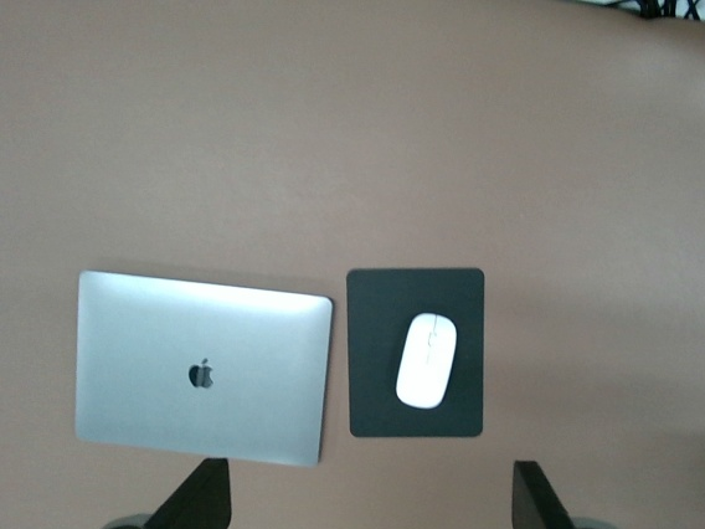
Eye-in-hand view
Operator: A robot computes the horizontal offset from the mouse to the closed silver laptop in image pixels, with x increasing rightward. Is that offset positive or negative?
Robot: negative
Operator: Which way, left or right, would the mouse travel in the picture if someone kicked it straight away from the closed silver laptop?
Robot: right
